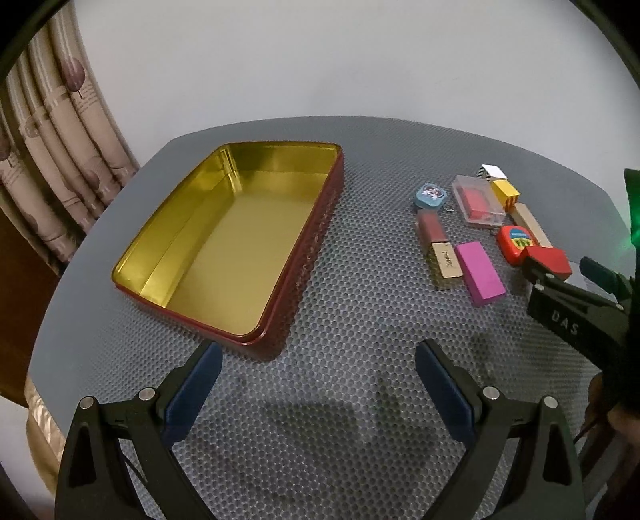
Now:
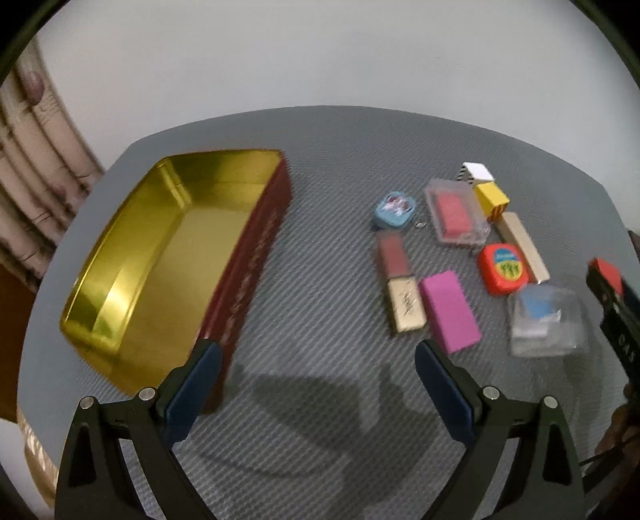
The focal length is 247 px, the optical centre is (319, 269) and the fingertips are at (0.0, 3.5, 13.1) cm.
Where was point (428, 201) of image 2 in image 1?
[455, 193]
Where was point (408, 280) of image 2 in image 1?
[446, 244]
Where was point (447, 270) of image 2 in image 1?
[474, 240]
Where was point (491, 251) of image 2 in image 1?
[507, 229]
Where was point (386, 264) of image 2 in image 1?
[428, 232]
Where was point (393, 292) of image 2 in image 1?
[435, 250]
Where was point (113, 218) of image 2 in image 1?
[166, 198]
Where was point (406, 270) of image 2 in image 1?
[443, 237]
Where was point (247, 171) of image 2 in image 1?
[304, 162]
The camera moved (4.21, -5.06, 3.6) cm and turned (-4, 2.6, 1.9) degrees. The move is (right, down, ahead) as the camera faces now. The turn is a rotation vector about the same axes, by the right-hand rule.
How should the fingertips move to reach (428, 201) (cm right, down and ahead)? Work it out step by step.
Match in image 1: (455, 193)
Lens distortion: too large to triangulate
Estimated depth ≈ 22.8 cm
Right of the camera ≈ 11.1 cm
Down from the camera ≈ -6.9 cm
From the fingertips = (right, down, depth) - fingertips = (11.1, -6.9, 22.8) - (0.0, 3.5, 13.1) = (11.1, -10.4, 9.7) cm
Is that point where the fingertips would close? no
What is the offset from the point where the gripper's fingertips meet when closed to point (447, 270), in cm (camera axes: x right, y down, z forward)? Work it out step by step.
Match in image 1: (474, 240)
Lens distortion: too large to triangulate
Estimated depth ≈ 18.0 cm
Right of the camera ≈ 10.3 cm
Down from the camera ≈ 0.1 cm
From the fingertips = (right, down, depth) - fingertips = (10.3, 0.1, 18.0) - (0.0, 3.5, 13.1) = (10.3, -3.4, 4.9) cm
Is that point where the fingertips would close? no
